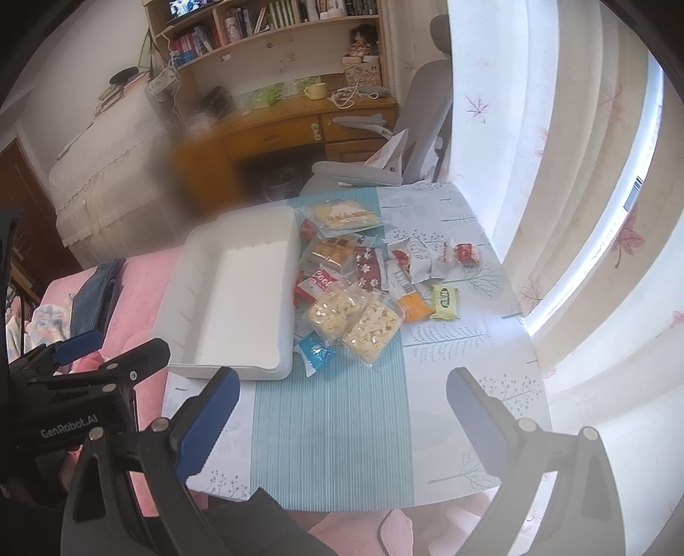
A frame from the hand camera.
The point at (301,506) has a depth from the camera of 273 mm.
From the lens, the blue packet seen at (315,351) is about 372 mm away.
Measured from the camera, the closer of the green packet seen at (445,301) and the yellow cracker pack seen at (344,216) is the green packet.
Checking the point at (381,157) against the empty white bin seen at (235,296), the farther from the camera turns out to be the point at (381,157).
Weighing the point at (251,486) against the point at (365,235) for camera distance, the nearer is the point at (251,486).
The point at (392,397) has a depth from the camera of 352 mm.
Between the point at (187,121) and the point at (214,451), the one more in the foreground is the point at (214,451).
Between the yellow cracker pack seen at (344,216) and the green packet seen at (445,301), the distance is 255 mm.
